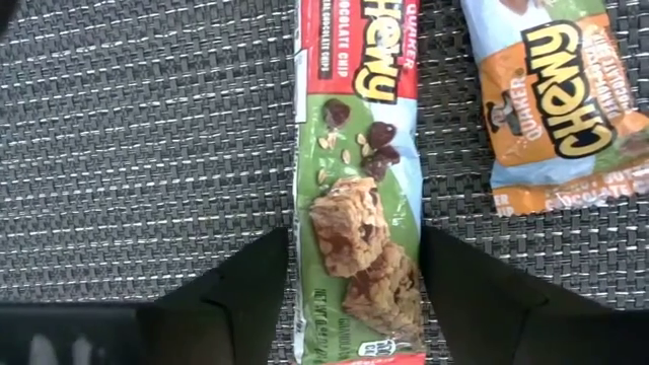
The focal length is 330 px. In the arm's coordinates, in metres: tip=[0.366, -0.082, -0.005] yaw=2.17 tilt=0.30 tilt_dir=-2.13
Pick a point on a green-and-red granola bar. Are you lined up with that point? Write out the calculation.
Green-and-red granola bar: pixel (357, 193)
Where the gripper would land: (357, 243)
Offset right in the image ≈ 0.001 m
Offset up in the image ≈ 0.019 m
Image right, in the arm's axes = (cos(yaw), sin(yaw)) = (cos(2.17), sin(2.17)) = (-0.564, 0.826)
Image up, in the arm's axes = (-sin(yaw), cos(yaw)) = (-0.826, -0.564)
Move = offset right * image right + offset up * image up = 0.001 * (-0.564, 0.826) + 0.019 * (-0.826, -0.564) = (-0.016, -0.010) m
Goal = tip + move = (0.366, -0.082) + (-0.016, -0.010) = (0.350, -0.092) m
Distance to move = sqrt((-0.016)^2 + (-0.010)^2) = 0.019 m
Lined up (within 0.02 m)? 0.019 < 0.02, so yes
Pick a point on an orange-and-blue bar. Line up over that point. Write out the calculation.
Orange-and-blue bar: pixel (563, 101)
Where the gripper would land: (357, 243)
Offset right in the image ≈ 0.052 m
Offset up in the image ≈ 0.042 m
Image right, in the arm's axes = (cos(yaw), sin(yaw)) = (cos(2.17), sin(2.17)) = (-0.564, 0.826)
Image up, in the arm's axes = (-sin(yaw), cos(yaw)) = (-0.826, -0.564)
Move = offset right * image right + offset up * image up = 0.052 * (-0.564, 0.826) + 0.042 * (-0.826, -0.564) = (-0.064, 0.019) m
Goal = tip + move = (0.366, -0.082) + (-0.064, 0.019) = (0.302, -0.063) m
Distance to move = sqrt((-0.064)^2 + 0.019^2) = 0.067 m
Lined up before moving (within 0.02 m)? 0.067 >= 0.02, so no
